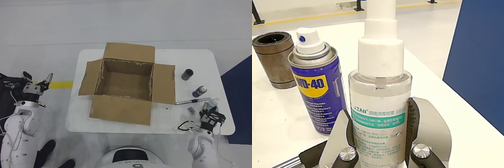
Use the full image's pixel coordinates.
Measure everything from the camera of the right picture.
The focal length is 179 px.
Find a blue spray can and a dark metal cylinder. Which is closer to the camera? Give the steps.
Blue spray can: pixel (315, 83), depth ~ 16.3 cm
Dark metal cylinder: pixel (273, 59), depth ~ 24.1 cm
Comparison: 16.3 < 24.1
Answer: blue spray can
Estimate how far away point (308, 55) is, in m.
0.154
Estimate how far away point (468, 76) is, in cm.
64.5
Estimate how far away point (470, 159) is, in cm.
19.8
